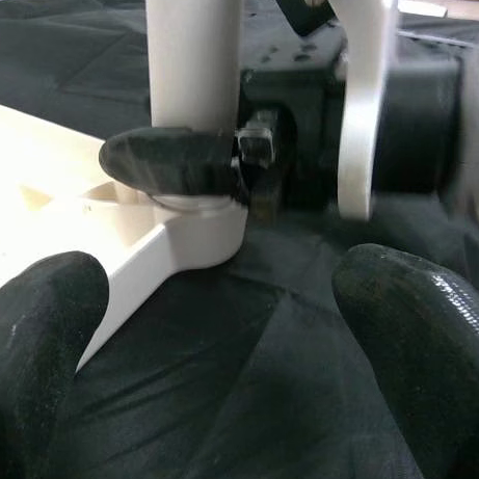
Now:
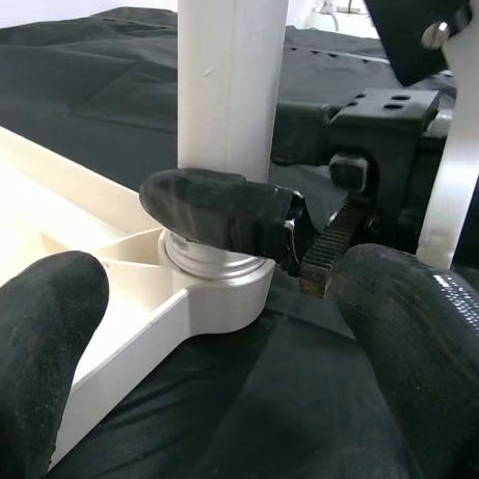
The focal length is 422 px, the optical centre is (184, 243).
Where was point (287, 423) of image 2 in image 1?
[292, 408]
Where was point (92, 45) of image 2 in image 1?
[79, 17]
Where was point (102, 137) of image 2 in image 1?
[90, 112]
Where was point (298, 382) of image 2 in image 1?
[303, 365]
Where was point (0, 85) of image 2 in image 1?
out of view
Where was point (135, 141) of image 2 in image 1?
[125, 116]
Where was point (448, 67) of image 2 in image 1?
moved
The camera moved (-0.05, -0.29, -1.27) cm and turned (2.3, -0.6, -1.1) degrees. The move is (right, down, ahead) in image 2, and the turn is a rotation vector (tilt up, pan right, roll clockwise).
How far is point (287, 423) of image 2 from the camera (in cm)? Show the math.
In image 1: (292, 408)
Lens distortion: small
Without the rotation = (292, 408) rotated by (-2.3, 0.6, 1.1) degrees = (295, 430)
Parallax in x = 295 − 287 = 8 px, too small to triangulate
Estimated depth ≈ 15.5 cm
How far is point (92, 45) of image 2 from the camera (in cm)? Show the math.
In image 1: (79, 17)
Lens distortion: small
Without the rotation = (79, 17) rotated by (-2.3, 0.6, 1.1) degrees = (90, 37)
Parallax in y = 37 − 45 = -8 px, too small to triangulate
Estimated depth ≈ 49.1 cm
